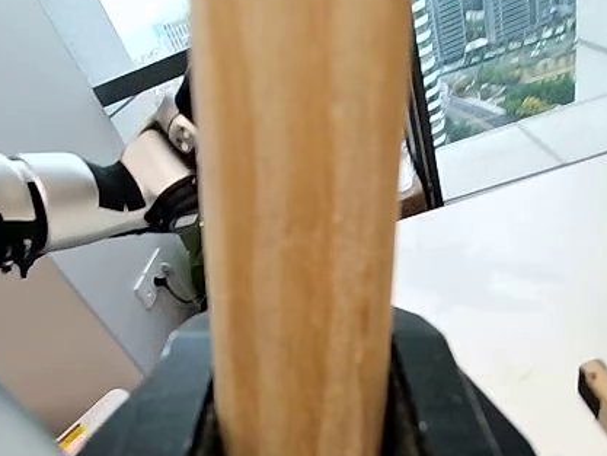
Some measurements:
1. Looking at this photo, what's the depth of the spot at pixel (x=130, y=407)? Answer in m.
0.059 m
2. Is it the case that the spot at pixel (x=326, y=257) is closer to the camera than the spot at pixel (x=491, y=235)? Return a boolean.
true
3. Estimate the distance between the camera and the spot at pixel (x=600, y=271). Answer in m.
0.435 m
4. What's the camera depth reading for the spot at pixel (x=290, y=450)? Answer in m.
0.058 m
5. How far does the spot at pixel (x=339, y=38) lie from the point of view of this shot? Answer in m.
0.053 m
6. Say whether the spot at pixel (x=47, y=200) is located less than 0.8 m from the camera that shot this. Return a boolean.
true
